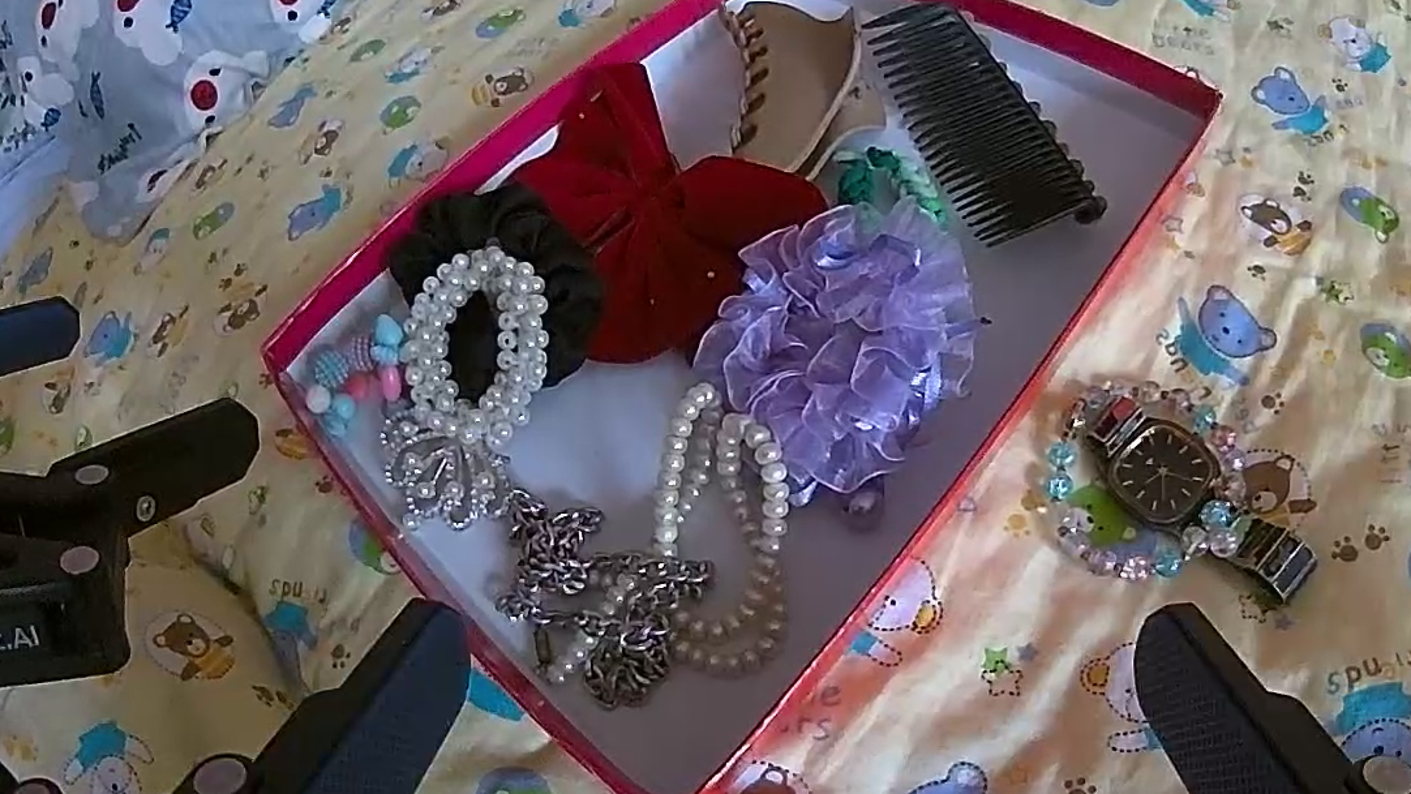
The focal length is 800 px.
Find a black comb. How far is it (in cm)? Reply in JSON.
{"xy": [972, 132], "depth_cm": 27.7}
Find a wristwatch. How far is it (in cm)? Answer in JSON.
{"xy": [1171, 475], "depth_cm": 20.9}
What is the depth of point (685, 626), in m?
0.196
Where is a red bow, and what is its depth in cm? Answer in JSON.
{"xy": [661, 220], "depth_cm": 25.8}
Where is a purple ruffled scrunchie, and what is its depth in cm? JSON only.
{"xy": [844, 342], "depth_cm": 20.2}
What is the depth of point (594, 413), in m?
0.239
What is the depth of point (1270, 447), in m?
0.205
